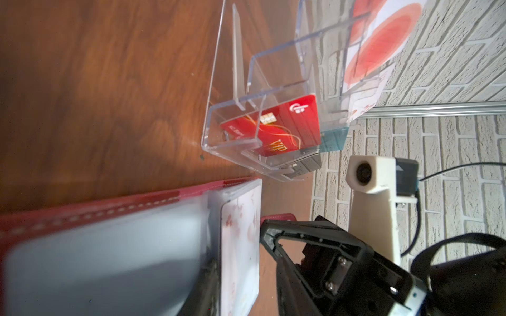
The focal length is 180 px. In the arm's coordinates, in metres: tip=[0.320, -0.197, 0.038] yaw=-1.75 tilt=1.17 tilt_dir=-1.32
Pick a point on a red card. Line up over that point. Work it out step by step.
Red card: at (288, 131)
Going straight down, the gripper lands at: (229, 261)
Offset right in the picture ≈ 0.041 m
Offset up in the picture ≈ 0.069 m
Picture right, in the arm's axes = (cos(yaw), sin(yaw)) = (cos(-1.75), sin(-1.75)) = (-0.178, -0.984)
Picture up, in the arm's axes = (-sin(yaw), cos(yaw)) = (0.984, -0.178)
Move = offset right · picture right + offset up · picture up = 0.041 · (-0.178, -0.984) + 0.069 · (0.984, -0.178) = (0.061, -0.053) m
Target = tip + move = (0.320, -0.197) + (0.061, -0.053) = (0.381, -0.250) m
Distance to move = √(0.061² + (-0.053)²) = 0.081 m
Lined up before moving (within 0.02 m)? 0.081 ≥ 0.02, so no
